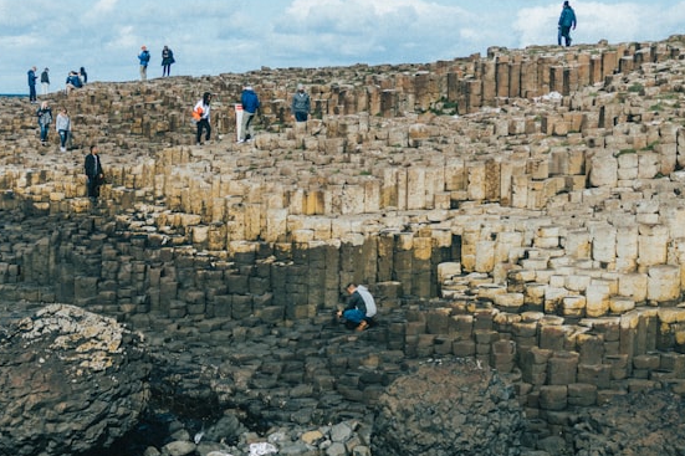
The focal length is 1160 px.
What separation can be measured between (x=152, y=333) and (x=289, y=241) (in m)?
3.45

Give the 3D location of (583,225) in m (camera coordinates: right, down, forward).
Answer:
(3.69, -0.03, 18.26)

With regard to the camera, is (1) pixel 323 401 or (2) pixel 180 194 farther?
(2) pixel 180 194

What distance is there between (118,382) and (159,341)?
485 cm

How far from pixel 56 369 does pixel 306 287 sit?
270 inches

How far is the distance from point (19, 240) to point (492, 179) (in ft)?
34.3

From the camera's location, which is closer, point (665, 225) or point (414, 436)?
point (414, 436)

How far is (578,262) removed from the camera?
56.6 feet

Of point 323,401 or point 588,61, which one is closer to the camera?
point 323,401

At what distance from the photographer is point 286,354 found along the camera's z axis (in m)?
17.5

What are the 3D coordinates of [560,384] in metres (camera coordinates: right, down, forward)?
(2.79, 2.02, 15.28)

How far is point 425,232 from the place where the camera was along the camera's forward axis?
64.7 ft

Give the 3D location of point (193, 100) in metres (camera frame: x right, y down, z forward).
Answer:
(-5.02, -4.30, 38.91)

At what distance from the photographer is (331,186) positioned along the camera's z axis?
2259cm

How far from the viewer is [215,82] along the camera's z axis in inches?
1681

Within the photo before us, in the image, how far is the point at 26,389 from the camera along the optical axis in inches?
524

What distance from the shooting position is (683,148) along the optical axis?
21.4 meters

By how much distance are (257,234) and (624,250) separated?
750cm

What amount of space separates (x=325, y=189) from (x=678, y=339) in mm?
8414

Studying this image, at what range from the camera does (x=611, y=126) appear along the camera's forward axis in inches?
964

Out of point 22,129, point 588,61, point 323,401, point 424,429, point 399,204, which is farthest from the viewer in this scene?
point 22,129

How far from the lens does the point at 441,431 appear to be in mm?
13455

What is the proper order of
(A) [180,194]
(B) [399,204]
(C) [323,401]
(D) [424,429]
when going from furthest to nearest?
(A) [180,194], (B) [399,204], (C) [323,401], (D) [424,429]
